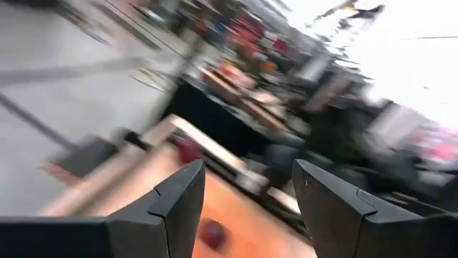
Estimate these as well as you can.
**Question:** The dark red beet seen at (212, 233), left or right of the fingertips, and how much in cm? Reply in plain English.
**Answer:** For the dark red beet seen at (212, 233): 4.9 cm to the left.

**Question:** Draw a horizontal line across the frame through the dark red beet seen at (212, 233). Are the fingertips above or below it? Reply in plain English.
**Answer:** The fingertips appear above the dark red beet seen at (212, 233) in the frame.

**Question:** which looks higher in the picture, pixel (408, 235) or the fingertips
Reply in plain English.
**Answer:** The fingertips are higher in the picture.

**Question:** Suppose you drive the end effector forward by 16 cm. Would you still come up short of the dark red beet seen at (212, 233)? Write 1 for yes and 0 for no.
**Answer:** 1

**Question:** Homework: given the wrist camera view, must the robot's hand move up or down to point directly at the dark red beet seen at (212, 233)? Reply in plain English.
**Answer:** Down.

